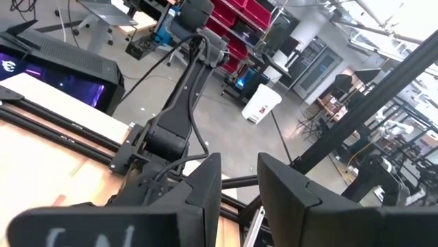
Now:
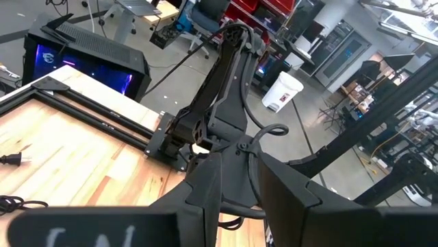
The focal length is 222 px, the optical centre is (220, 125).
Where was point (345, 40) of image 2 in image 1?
[319, 55]
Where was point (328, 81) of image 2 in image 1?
[305, 94]
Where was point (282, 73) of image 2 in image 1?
[261, 85]
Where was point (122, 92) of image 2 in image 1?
[92, 105]
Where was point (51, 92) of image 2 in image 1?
[0, 102]
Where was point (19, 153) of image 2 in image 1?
out of view
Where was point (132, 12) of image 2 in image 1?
[106, 21]
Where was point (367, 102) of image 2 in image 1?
[342, 113]
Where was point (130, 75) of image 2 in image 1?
[102, 86]
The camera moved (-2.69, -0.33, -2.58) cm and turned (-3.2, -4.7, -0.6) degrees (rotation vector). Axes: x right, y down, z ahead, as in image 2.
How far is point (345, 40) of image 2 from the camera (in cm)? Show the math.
Match in image 1: (319, 55)
Lens distortion: small
With the camera's turn undone = (319, 55) rotated by (3.2, 4.7, 0.6) degrees = (345, 39)
Parallax in y = 39 - 40 = -1 px, too small to triangulate
Depth: about 471.4 cm
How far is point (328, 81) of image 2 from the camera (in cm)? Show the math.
Match in image 1: (305, 94)
Lens distortion: small
With the camera's turn undone = (305, 94) rotated by (3.2, 4.7, 0.6) degrees = (328, 81)
Parallax in x = 328 - 328 = 0 px, too small to triangulate
Depth: about 502.0 cm
